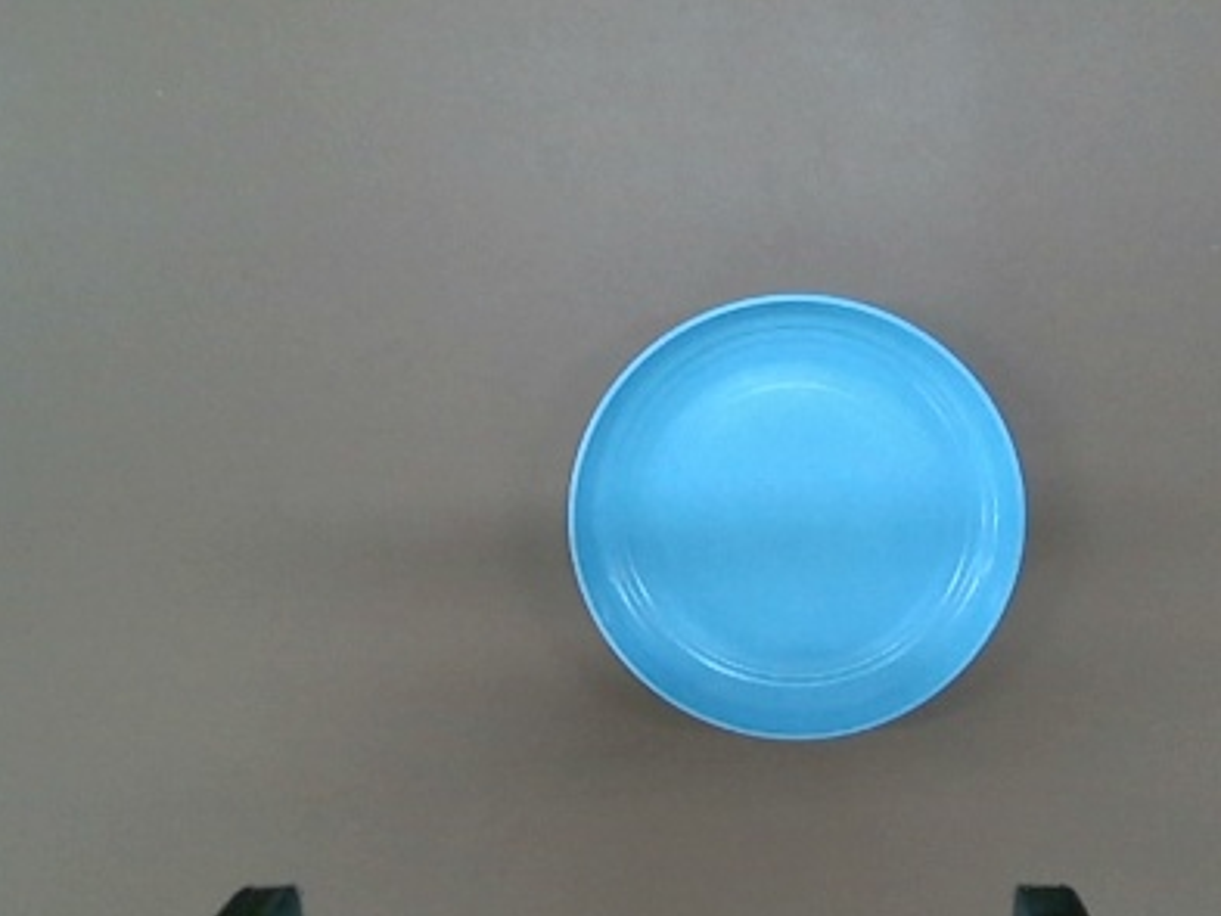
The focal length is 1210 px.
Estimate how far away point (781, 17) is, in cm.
51.4
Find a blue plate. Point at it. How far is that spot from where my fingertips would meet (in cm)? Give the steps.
Where the fingertips would meet: pixel (661, 912), depth ≈ 16.4 cm
Blue plate: pixel (800, 482), depth ≈ 53.7 cm
Forward = object depth - fingertip depth = 53.7 - 16.4 = 37.3 cm
Right of the fingertips ≈ 3.8 cm
Down from the fingertips ≈ -5.1 cm
Total distance = √(forward² + right² + down²) = √(37.3² + 3.8² + (-5.1)²) = 37.8 cm
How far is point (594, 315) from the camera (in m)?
0.535
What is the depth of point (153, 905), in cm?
58.2
